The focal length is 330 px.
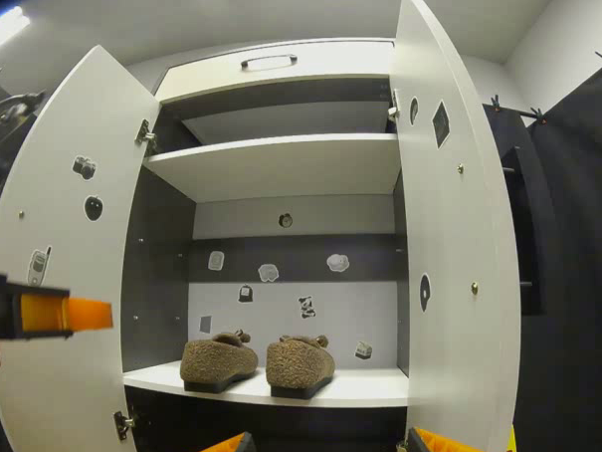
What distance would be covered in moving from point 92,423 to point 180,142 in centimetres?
65.8

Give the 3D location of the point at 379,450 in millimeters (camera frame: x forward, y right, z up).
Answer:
(449, 147, -483)

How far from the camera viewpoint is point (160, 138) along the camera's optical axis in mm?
599

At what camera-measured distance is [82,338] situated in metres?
0.356

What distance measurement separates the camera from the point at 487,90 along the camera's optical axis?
1748mm

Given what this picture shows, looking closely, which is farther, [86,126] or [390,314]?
[390,314]

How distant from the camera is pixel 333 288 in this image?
0.729 m

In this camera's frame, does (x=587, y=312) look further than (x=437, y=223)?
Yes

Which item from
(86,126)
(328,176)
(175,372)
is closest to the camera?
(86,126)

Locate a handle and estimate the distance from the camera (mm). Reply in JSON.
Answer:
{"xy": [267, 62], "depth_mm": 574}

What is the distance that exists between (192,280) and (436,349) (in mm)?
660

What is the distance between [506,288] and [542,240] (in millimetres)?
896

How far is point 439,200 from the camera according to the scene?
28.4cm

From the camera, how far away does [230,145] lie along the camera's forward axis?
53.2 centimetres

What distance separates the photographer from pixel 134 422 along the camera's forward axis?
401 mm

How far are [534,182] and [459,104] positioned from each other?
0.937 metres

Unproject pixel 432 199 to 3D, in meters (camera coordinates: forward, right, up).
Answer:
(0.309, 0.135, 0.035)

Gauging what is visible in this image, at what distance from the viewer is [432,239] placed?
12.13 inches
